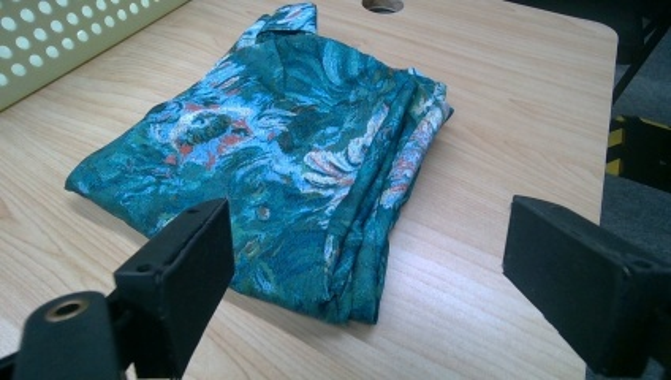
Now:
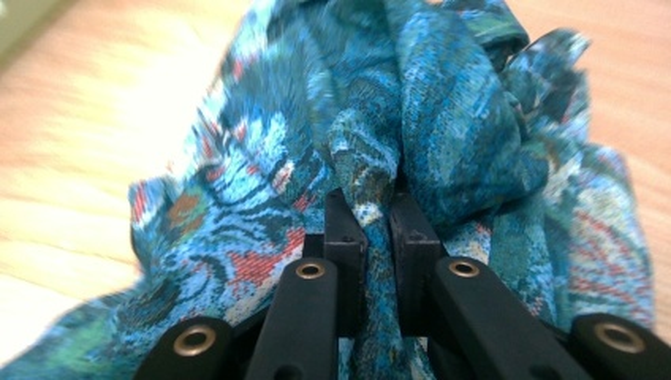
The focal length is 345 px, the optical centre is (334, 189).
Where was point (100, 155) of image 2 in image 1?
[158, 82]
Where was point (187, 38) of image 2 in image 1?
[210, 43]
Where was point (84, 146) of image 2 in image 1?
[151, 78]
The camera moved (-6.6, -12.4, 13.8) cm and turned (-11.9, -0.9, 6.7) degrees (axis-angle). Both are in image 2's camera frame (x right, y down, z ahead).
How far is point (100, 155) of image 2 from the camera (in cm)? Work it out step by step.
Same point in image 1: (158, 82)
Lens distortion: small
Corrected for the turn = (158, 82) rotated by (11.9, 0.9, -6.7) degrees = (134, 22)
Shift in y = 22 - 155 = -133 px
Pixels from centre = 22 - 189 = -167 px
Depth = (focal length × move down - pixels from centre × move ahead) / shift = (345 × (-12.4) - (-167) × 13.8) / (-133) = (-4278 - (-2304.6)) / (-133) = -1973.4 / (-133) = 14.8 cm
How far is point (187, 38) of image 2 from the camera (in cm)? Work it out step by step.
Same point in image 1: (210, 43)
Lens distortion: small
Corrected for the turn = (210, 43) rotated by (11.9, 0.9, -6.7) degrees = (180, -32)
Shift in y = -32 - 38 = -70 px
Pixels from centre = -32 - 189 = -221 px
Depth = (focal length × move down - pixels from centre × move ahead) / shift = (345 × (-12.4) - (-221) × 13.8) / (-70) = (-4278 - (-3049.8)) / (-70) = -1228.2 / (-70) = 17.5 cm
